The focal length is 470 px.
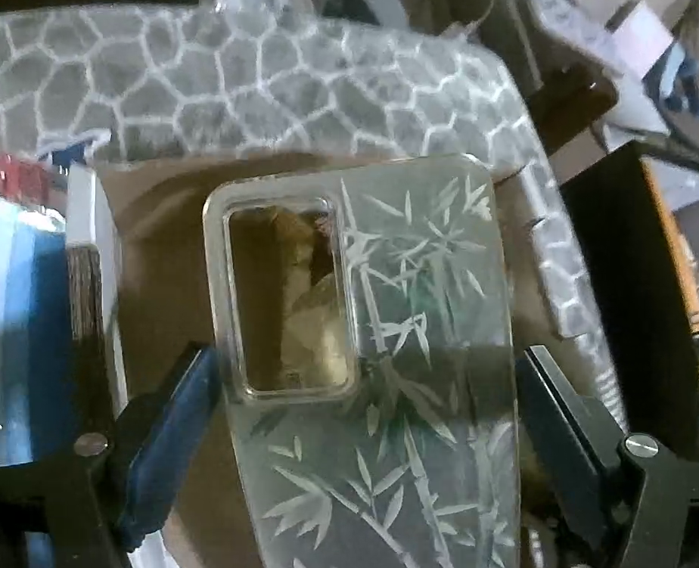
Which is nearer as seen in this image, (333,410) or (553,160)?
(333,410)

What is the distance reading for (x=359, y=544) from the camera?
10.1cm

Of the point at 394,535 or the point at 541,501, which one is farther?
the point at 541,501

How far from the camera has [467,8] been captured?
530 mm

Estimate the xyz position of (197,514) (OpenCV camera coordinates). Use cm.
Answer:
(-5.8, 8.9, 15.7)

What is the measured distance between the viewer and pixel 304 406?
103 mm

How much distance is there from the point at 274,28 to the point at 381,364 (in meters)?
0.214

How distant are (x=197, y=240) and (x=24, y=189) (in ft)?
0.246

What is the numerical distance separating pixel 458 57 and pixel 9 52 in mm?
286

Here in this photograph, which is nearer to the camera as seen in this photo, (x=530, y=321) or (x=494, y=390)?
(x=494, y=390)

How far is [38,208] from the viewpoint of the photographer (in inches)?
5.69

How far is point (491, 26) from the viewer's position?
1.609ft

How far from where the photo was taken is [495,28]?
1.595 ft

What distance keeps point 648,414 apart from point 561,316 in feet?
0.347

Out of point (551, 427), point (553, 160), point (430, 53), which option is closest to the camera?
point (551, 427)

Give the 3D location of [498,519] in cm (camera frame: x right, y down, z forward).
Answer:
(3.6, 5.9, 10.1)

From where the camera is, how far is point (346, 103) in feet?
0.794

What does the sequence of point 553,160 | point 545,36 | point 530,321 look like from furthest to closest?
point 553,160
point 545,36
point 530,321

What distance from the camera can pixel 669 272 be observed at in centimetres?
25.8

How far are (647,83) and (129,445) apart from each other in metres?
1.098

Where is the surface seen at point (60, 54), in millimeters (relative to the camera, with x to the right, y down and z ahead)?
(-145, -108, 177)

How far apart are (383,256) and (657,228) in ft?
0.850

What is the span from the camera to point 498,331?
0.340 feet
